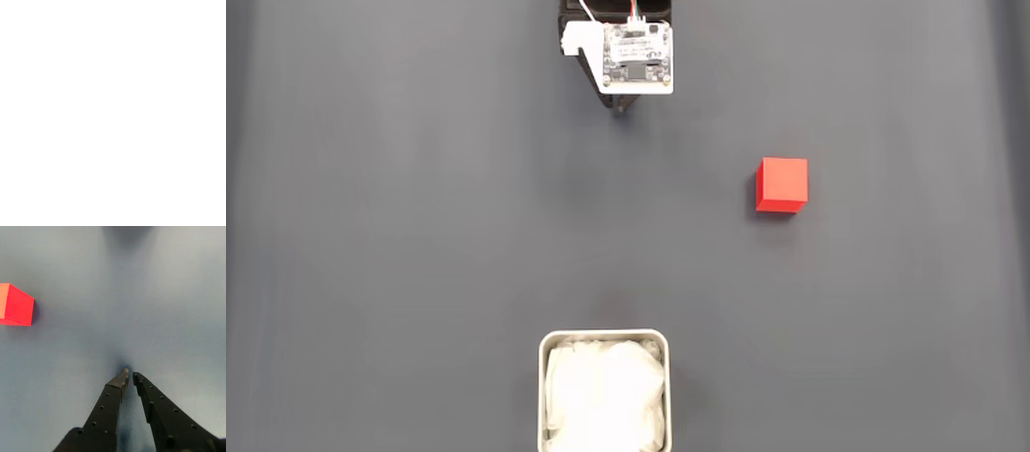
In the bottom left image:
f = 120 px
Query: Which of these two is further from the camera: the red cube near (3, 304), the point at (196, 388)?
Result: The point at (196, 388)
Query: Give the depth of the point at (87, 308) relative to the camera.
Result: 5.9 inches
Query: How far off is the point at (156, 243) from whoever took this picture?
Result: 6.2 inches
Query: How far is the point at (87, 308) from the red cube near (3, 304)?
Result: 3.3 inches
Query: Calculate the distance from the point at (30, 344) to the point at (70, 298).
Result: 3.1 inches
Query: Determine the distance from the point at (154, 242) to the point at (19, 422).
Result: 11.3 inches
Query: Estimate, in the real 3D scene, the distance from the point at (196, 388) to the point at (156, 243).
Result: 7.6 inches
